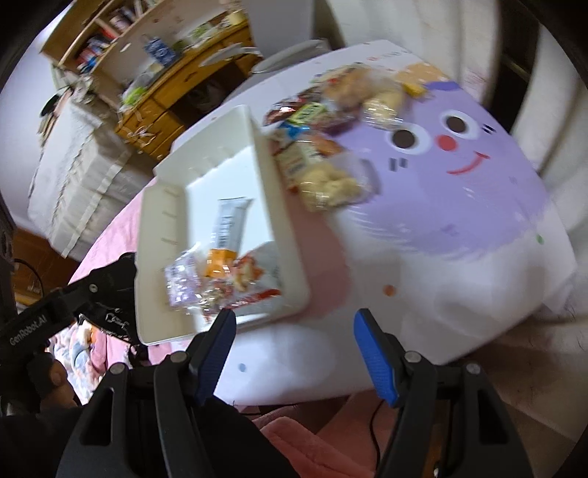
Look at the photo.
1. Measure the spot at pixel 163,82 to the spot at pixel 380,242, straight line. I need it in centimetres. Number only.
136.1
2. is the spot at pixel 380,151 more distant from the lens than the spot at pixel 163,82
Return a boolean.
false
3. Work out how far the spot at pixel 432,188 is from the camera's viewpoint. I need it in centimetres. Number only.
23.9
4. camera to the spot at pixel 422,311 distance pls
I need it in centimetres. Number only.
21.3
5. Tell me how far into the scene the spot at pixel 229,331 sits, measured from the camera. I need it in centimetres. Number only.
10.8
